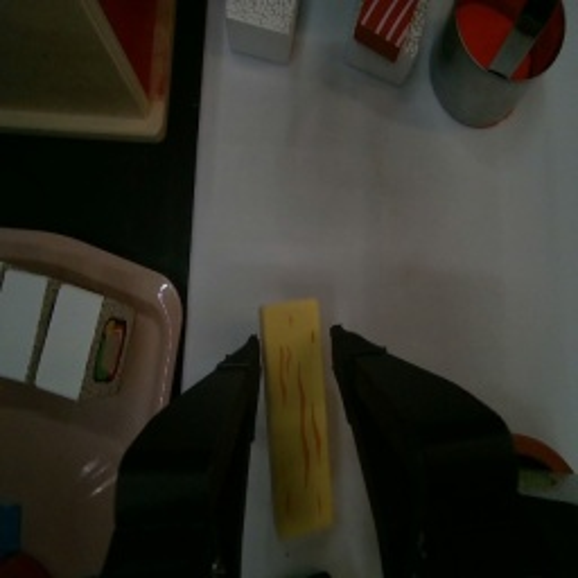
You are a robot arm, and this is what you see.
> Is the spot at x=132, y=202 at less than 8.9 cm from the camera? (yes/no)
No.
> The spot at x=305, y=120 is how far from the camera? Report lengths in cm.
Estimated at 18.7 cm.
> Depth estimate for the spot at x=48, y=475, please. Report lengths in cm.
It's about 16.8 cm away.
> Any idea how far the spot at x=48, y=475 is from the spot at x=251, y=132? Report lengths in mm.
Best guess: 162 mm.
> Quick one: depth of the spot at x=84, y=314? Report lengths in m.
Around 0.144 m.
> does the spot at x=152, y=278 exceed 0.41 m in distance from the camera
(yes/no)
No.
